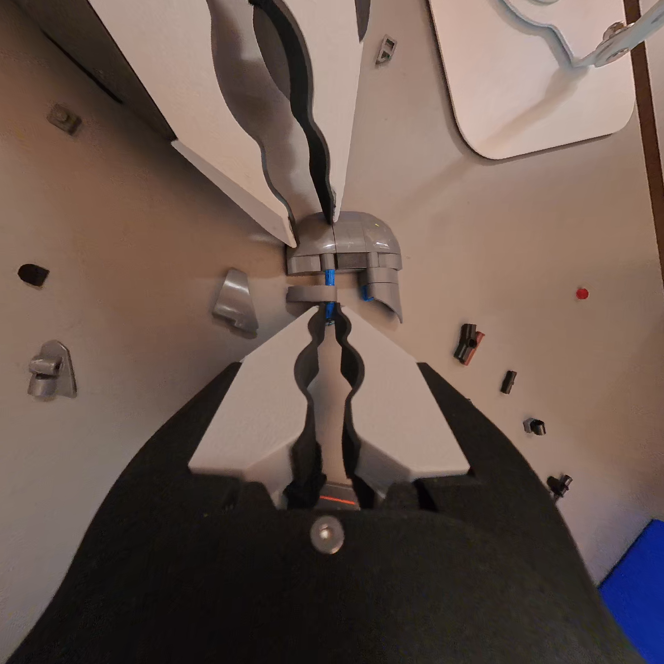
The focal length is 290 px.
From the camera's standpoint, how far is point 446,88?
17.8cm

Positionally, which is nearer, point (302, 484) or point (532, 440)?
point (302, 484)

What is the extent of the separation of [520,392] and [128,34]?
255 millimetres

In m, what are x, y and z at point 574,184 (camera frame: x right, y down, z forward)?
(0.176, -0.107, 0.213)

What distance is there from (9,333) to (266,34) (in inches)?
6.22

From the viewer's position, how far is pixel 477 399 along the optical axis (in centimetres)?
19.5

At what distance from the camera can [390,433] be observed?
7.1cm

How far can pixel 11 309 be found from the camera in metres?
0.119

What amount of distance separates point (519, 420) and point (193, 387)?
21.5cm

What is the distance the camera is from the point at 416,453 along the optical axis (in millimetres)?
67

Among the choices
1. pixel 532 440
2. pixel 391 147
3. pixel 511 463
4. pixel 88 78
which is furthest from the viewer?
pixel 532 440

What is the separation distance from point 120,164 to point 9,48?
0.175 ft

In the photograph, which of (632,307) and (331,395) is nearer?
(331,395)

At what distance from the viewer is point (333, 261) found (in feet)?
0.476

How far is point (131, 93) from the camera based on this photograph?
3.03 inches

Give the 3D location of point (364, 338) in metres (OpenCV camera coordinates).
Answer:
(0.012, 0.002, 0.107)

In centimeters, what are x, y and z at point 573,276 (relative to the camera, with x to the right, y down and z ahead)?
(18.0, -4.1, 21.7)

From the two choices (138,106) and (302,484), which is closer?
(138,106)

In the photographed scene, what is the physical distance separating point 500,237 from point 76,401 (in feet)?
0.833

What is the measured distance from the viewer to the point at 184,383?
140 millimetres

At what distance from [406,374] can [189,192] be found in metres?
0.130

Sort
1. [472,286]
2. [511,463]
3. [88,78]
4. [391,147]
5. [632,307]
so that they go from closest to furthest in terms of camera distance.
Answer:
1. [511,463]
2. [88,78]
3. [391,147]
4. [472,286]
5. [632,307]

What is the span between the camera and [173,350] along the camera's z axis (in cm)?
13.8
